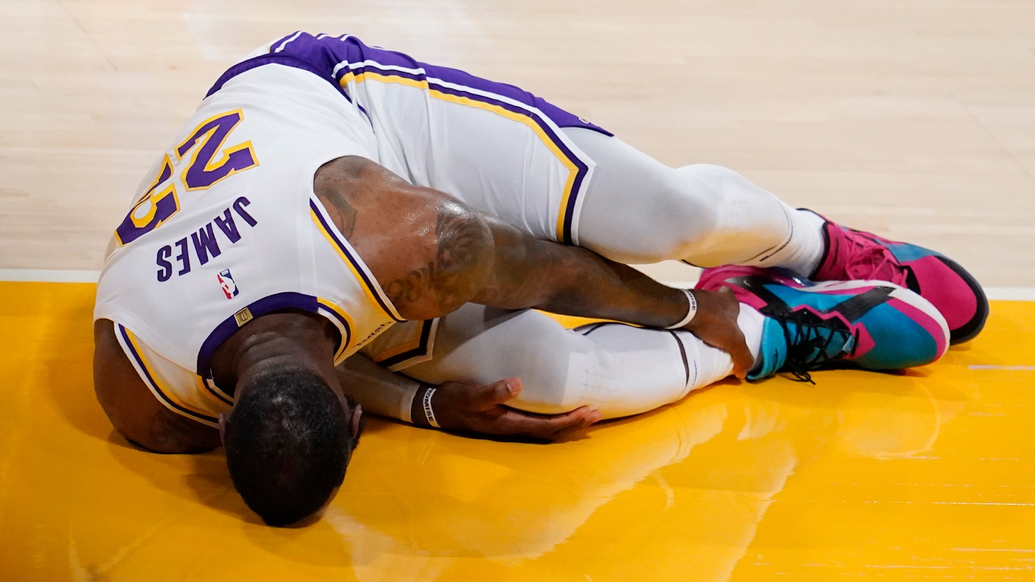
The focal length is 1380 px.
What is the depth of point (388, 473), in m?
1.764
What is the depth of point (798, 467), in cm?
181.1
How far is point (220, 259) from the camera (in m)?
1.578
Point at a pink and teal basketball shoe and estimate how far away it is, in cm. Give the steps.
Pixel: (833, 321)
Edge pixels: (697, 286), (947, 342)
Apparent size = sqrt((947 - 697)**2 + (342 - 286)**2) = 256 px
Actual size ~ 37.4 cm
Depth = focal length * actual size / apparent size = 1380 * 37.4 / 256 = 201.6 cm
